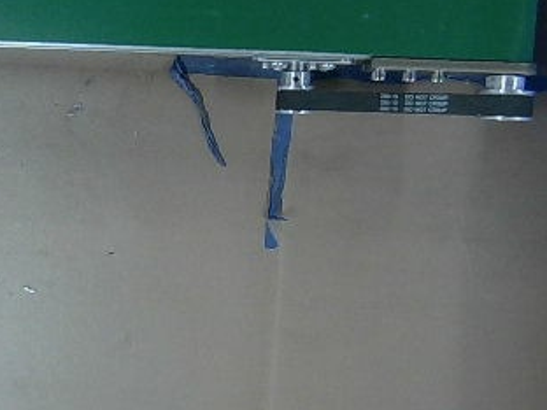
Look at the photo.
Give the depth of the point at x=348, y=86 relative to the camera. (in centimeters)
41.9 cm
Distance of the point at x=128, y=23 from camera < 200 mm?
no
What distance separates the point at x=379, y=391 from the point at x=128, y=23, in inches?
10.1 in
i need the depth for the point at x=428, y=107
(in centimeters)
41.0 cm
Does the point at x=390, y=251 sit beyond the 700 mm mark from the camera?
no
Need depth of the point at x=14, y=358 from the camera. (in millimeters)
469 mm
